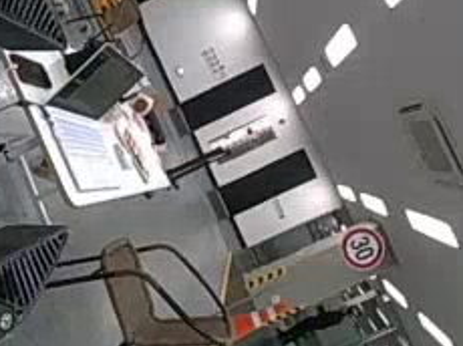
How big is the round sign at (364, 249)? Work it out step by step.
True span ≈ 46.5 cm
Edge pixels: (364, 226), (364, 270)
Span in the image = 270 - 226 = 44 px
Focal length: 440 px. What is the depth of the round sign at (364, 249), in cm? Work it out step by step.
Distance = focal length · true span / span in the image = 440 · 46.5 / 44 = 465.0 cm
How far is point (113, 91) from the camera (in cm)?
136.9
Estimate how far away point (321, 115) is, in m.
8.143
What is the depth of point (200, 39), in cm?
901.4
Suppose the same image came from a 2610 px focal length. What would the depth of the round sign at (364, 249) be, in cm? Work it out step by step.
Distance = focal length · true span / span in the image = 2610 · 46.5 / 44 = 2758.3 cm
